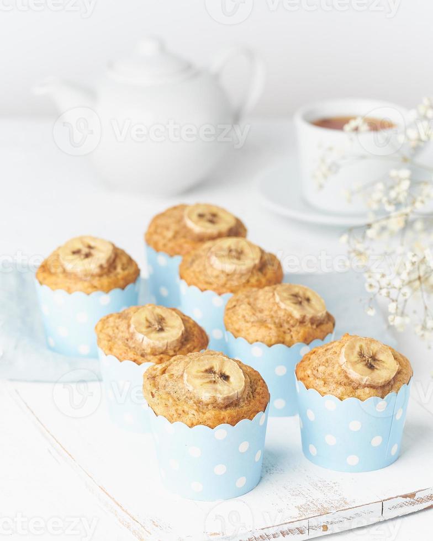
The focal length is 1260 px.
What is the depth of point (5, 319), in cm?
88.4
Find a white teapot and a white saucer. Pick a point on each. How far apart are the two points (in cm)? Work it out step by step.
White teapot: pixel (153, 119), depth ≈ 104.5 cm
White saucer: pixel (292, 199), depth ≈ 106.1 cm
Difference in the image plane ≈ 13.4 cm
Depth difference = 106.1 - 104.5 = 1.6 cm
Straight-line distance = √(difference in the image plane² + depth difference²) = √(13.4² + 1.6²) = 13.5 cm
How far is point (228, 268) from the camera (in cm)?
86.0
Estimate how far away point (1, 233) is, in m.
1.032
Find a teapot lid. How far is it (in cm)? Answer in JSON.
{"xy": [151, 64], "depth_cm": 105.4}
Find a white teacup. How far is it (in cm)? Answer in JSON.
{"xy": [346, 152], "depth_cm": 100.3}
